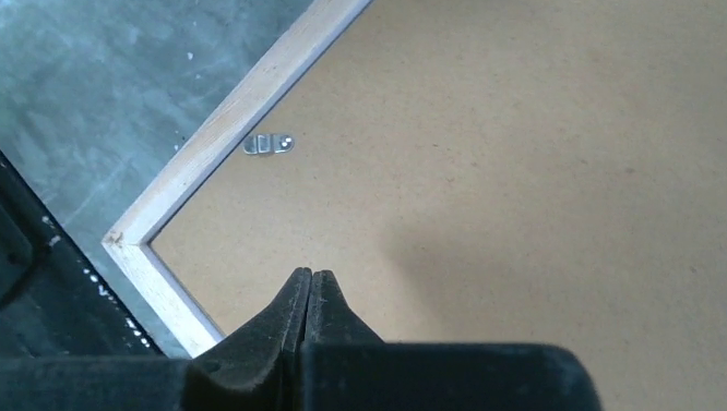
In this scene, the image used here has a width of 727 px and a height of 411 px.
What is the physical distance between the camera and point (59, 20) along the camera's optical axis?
0.24 m

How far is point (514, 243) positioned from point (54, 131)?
0.783 feet

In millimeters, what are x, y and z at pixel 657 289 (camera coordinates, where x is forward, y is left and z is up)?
(178, -107, -31)

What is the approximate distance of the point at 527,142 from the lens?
18.5 centimetres

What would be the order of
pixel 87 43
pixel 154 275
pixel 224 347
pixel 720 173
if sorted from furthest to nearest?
pixel 87 43 → pixel 154 275 → pixel 720 173 → pixel 224 347

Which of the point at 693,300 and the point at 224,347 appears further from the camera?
the point at 693,300

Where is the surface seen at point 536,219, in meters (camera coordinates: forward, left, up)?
(0.185, -0.066, -0.006)

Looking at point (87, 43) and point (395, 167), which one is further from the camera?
point (87, 43)

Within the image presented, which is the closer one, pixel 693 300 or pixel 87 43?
pixel 693 300

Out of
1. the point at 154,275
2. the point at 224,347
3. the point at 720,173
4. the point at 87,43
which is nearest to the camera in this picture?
the point at 224,347

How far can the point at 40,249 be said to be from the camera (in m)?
0.24

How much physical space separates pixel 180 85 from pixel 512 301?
18.1cm

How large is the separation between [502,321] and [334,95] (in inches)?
4.50

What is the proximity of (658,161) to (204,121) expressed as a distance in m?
0.18

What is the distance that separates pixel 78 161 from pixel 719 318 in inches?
11.57

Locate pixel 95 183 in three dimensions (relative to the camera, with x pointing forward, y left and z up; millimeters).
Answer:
(240, 141, 12)

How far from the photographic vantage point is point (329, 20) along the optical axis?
19.3cm

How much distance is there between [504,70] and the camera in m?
0.18

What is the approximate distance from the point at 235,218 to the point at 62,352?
133mm

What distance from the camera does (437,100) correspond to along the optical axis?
0.626ft

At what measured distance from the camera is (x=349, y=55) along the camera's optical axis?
0.647 feet

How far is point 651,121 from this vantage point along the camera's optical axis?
176 mm

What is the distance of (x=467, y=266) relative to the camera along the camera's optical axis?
191 mm
